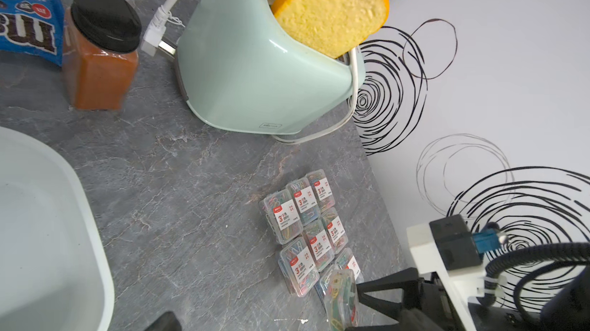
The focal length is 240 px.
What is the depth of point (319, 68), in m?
0.275
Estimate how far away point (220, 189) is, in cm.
32.6
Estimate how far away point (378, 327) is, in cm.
22.5
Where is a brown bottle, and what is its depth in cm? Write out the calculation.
Location: (102, 37)
Edge pixels: (63, 46), (136, 50)
Span in pixels = sqrt((136 - 63)^2 + (50 - 46)^2) = 73 px
Actual span: about 5.9 cm
Depth = focal length * actual span / span in pixels = 240 * 5.9 / 73 = 19.4 cm
